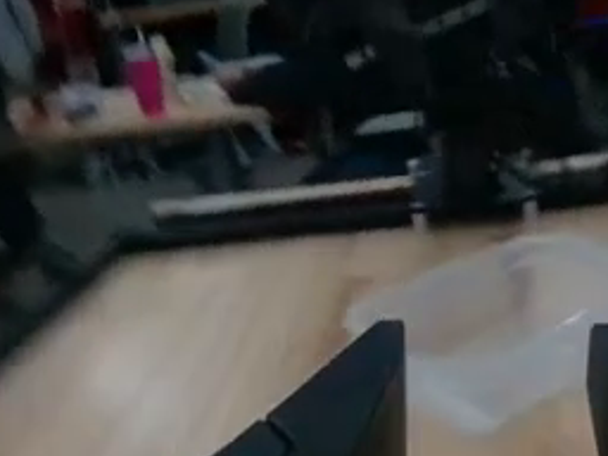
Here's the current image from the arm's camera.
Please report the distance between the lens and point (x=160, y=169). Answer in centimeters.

Roughly 388.1 centimeters.

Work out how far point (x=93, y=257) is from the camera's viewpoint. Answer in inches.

Looks like 31.6 inches.

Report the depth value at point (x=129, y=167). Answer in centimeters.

388.9 centimeters, roughly.

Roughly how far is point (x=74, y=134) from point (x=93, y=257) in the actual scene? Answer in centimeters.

About 150.1 centimeters, straight-line.

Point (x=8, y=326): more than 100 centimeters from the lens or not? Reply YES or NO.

NO

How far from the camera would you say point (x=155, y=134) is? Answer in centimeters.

215.4 centimeters, roughly.

